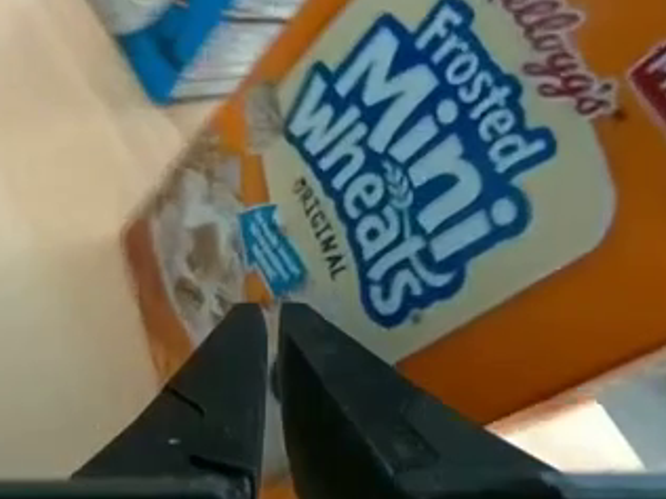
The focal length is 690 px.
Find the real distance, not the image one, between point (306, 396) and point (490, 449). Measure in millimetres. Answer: roughly 25 millimetres
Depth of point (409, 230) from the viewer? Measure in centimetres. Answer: roughly 10.4 centimetres
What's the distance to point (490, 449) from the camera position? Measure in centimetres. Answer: roughly 6.6 centimetres
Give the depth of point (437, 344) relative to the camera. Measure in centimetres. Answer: roughly 10.3 centimetres
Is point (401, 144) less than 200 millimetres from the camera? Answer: yes
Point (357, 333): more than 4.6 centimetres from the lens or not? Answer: yes
